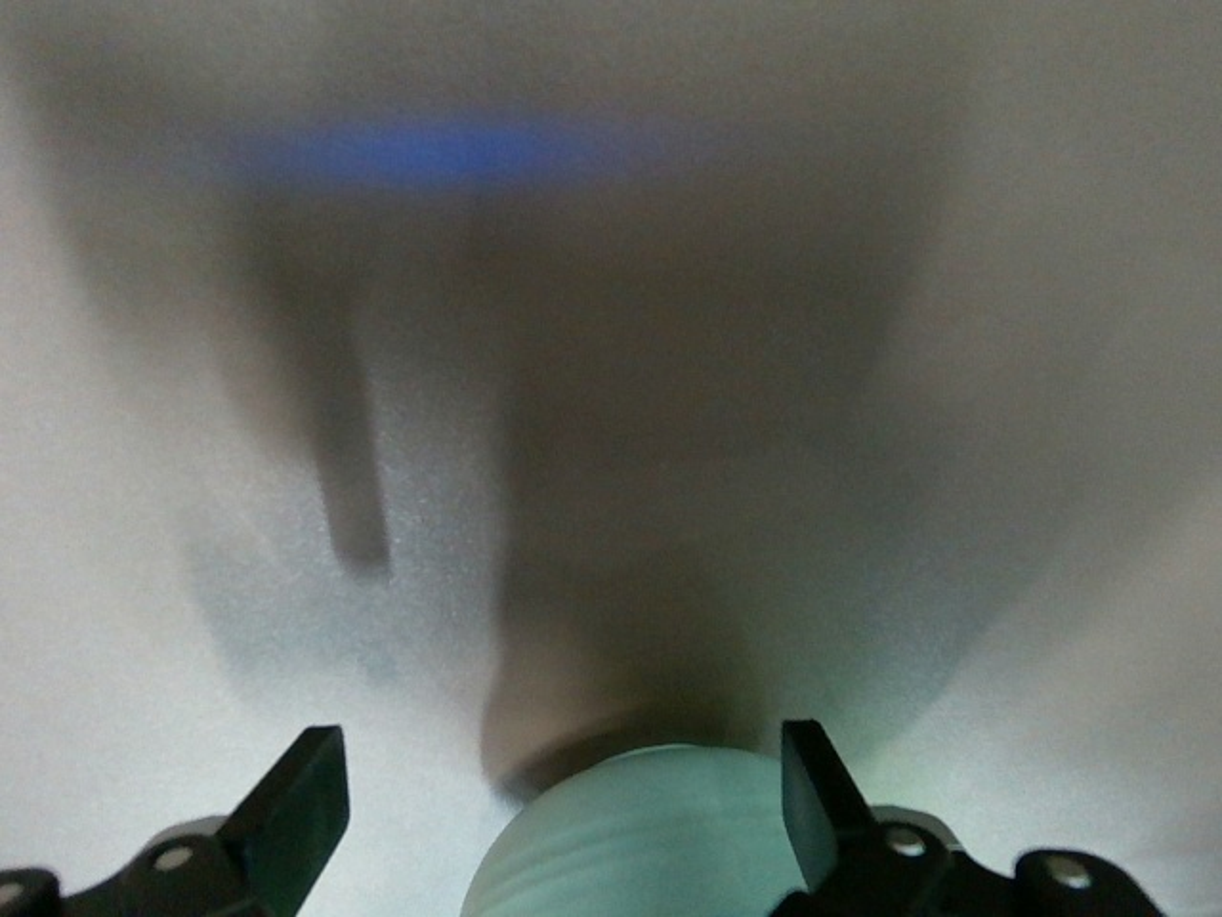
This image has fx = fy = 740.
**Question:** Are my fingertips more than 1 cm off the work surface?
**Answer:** Yep

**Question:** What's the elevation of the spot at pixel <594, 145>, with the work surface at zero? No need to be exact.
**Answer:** It's 0 cm up.

